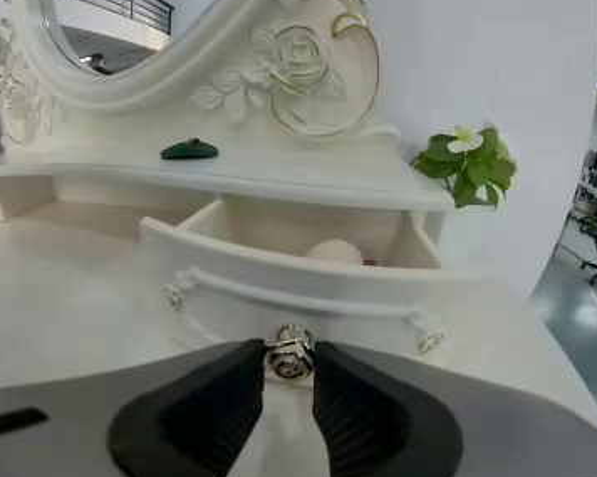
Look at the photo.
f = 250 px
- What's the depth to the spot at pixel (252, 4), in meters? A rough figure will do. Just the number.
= 0.20
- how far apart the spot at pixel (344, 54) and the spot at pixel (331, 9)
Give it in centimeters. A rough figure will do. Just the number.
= 5
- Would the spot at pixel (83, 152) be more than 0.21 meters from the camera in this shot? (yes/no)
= yes
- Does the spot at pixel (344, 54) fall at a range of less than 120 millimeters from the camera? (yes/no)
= no
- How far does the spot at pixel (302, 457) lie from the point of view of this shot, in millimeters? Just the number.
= 107
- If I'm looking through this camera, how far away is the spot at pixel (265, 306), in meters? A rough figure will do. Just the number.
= 0.12
